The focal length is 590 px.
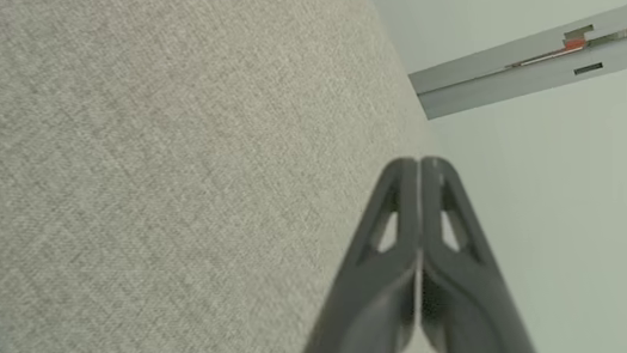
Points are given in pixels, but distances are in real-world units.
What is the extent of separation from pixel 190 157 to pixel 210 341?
66 mm

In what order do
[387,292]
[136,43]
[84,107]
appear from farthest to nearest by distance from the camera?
[136,43], [84,107], [387,292]

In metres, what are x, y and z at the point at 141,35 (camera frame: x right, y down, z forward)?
(-0.060, -0.051, 0.214)

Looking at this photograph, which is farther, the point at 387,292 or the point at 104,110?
the point at 104,110

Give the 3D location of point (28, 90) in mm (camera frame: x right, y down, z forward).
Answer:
(-80, -25, 175)

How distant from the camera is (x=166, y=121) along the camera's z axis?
0.704 ft

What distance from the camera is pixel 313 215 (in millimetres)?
277

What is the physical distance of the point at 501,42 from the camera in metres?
0.702

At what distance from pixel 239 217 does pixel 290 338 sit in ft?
0.181

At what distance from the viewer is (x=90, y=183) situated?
0.610ft

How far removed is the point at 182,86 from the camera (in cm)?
22.5

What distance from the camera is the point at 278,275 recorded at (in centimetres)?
24.7

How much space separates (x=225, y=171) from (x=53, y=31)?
7.8cm

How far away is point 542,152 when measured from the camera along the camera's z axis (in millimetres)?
772

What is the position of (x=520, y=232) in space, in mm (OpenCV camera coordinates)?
(324, 85, 864)

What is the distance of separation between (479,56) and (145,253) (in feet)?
2.026

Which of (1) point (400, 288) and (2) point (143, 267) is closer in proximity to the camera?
(1) point (400, 288)

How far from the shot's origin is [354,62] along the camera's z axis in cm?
35.3

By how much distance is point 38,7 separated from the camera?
18.3 centimetres

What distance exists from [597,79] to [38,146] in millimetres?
689

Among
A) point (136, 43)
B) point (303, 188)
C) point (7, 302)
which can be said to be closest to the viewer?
point (7, 302)

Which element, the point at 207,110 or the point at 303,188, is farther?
the point at 303,188

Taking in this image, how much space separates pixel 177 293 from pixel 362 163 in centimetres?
15.3
